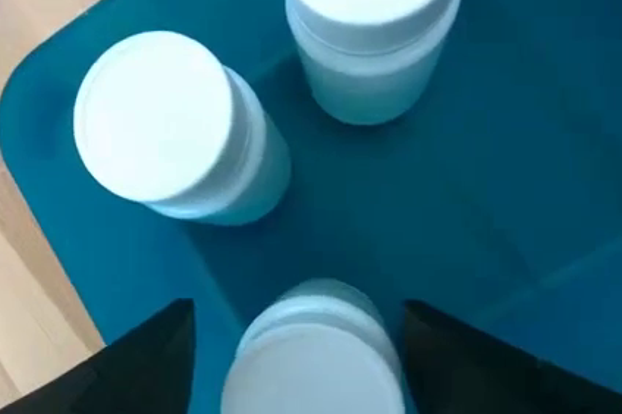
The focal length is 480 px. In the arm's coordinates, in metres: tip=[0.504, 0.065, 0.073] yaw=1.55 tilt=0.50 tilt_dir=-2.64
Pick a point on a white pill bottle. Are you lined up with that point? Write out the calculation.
White pill bottle: at (314, 401)
Where the gripper would land: (300, 321)
Gap right in the picture: about 0.006 m
Gap up in the picture: about -0.013 m
Picture right, in the arm's axes = (cos(yaw), sin(yaw)) = (cos(1.55), sin(1.55)) = (0.021, 1.000)
Picture up, in the arm's axes = (-sin(yaw), cos(yaw)) = (-1.000, 0.021)
Move = gap right * picture right + gap up * picture up = 0.006 * (0.021, 1.000) + (-0.013) * (-1.000, 0.021) = (0.013, 0.006) m
Goal = tip + move = (0.504, 0.065) + (0.013, 0.006) = (0.517, 0.071) m
Distance to move = sqrt(0.013^2 + 0.006^2) = 0.014 m
Lined up (within 0.02 m)? 0.014 < 0.02, so yes
